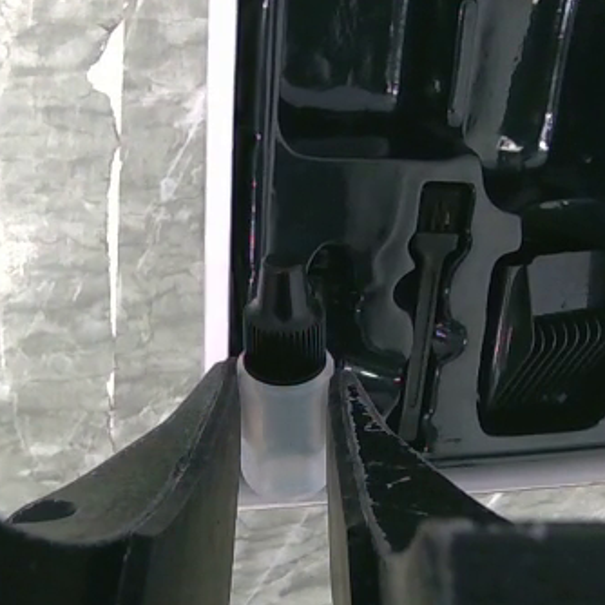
Input: Seen from the wrist camera, if the black comb guard at (567, 341) were carried over to a box held by the gripper, which way would the black comb guard at (567, 341) move, left or right?
A. right
B. left
Output: B
Input: If things can only be pushed leftward in the camera's view, which of the black comb guard at (567, 341) or the small black brush at (430, 314) should be pushed to widen the gap between them?
A. the small black brush
B. the black comb guard
Output: A
Input: If this photo were flipped horizontally, which side would the small black brush at (430, 314) be on, left or right?
A. left
B. right
Output: A
